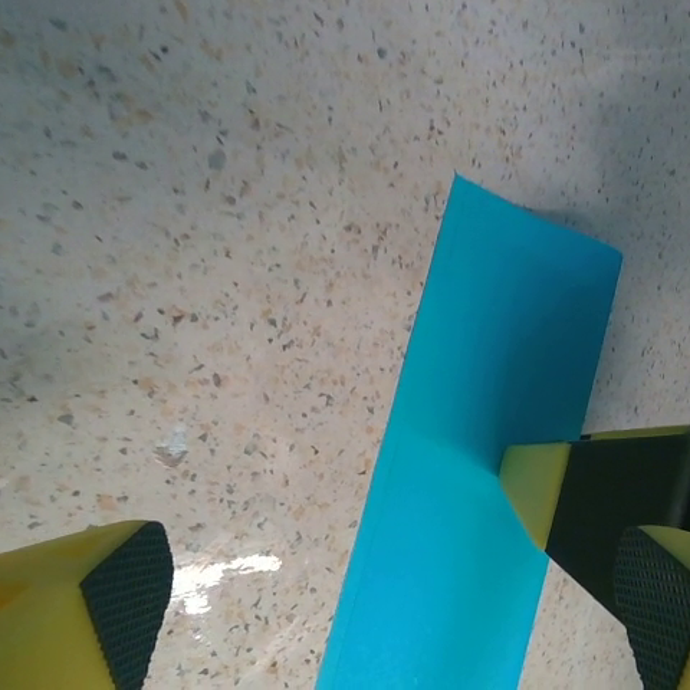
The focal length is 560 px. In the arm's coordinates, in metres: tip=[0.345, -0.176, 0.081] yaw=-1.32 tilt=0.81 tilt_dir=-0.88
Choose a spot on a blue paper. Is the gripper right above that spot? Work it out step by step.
Blue paper: pixel (444, 581)
Going straight down, the gripper lands at: (209, 446)
Gap right in the image ≈ 0.085 m
Gap up in the image ≈ -0.071 m
Image right, in the arm's axes = (cos(yaw), sin(yaw)) = (cos(-1.32), sin(-1.32)) = (0.248, -0.969)
Image up, in the arm's axes = (-sin(yaw), cos(yaw)) = (0.969, 0.248)
Move = gap right * image right + gap up * image up = 0.085 * (0.248, -0.969) + (-0.071) * (0.969, 0.248) = (-0.048, -0.100) m
New position = tip + move = (0.345, -0.176) + (-0.048, -0.100) = (0.297, -0.276) m
Distance to move = sqrt((-0.048)^2 + (-0.100)^2) = 0.111 m
Lined up (within 0.02 m)? 0.111 >= 0.02, so no
